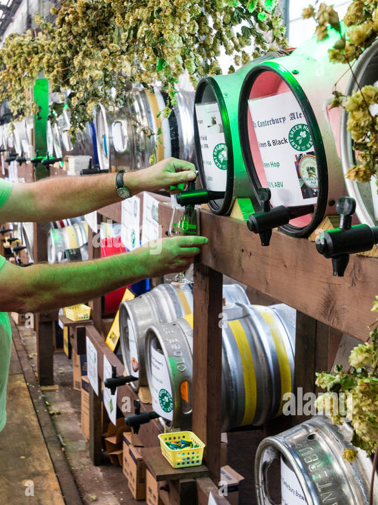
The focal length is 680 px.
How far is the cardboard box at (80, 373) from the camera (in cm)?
411.3
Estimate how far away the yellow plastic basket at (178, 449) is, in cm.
185.6
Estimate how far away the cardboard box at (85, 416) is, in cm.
396.9
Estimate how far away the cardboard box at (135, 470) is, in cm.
246.3
